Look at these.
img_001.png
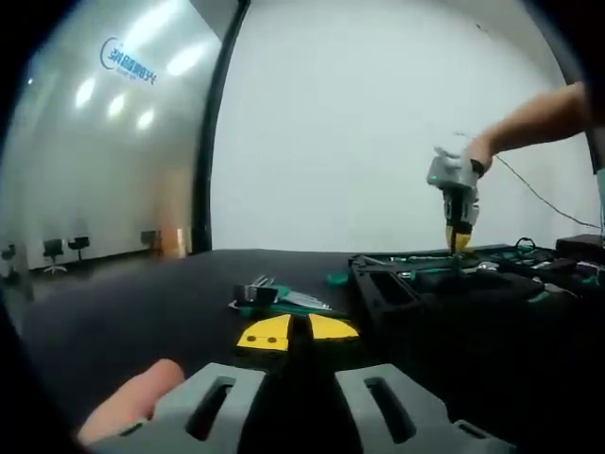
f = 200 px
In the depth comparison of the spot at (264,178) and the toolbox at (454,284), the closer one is the toolbox at (454,284).
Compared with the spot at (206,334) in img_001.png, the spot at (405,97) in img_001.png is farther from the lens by 16.4 inches.
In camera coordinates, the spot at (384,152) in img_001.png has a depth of 23.5 inches.
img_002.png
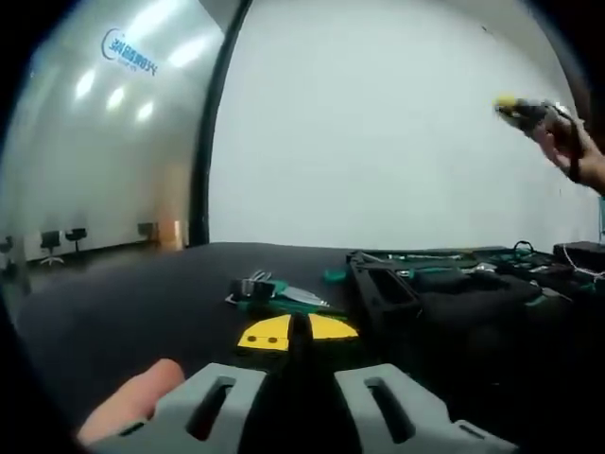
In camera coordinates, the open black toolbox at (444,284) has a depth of 7.2 inches.
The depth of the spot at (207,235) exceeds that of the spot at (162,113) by 10.2 inches.
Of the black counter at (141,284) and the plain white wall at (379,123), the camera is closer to the black counter.
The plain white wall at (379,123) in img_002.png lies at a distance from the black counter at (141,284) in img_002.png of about 29.7 inches.
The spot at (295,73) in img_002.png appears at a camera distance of 23.7 inches.
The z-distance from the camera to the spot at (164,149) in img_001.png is 18.5 inches.
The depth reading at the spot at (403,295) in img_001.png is 6.8 inches.
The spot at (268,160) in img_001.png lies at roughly 25.4 inches from the camera.
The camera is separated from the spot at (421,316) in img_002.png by 4.9 inches.
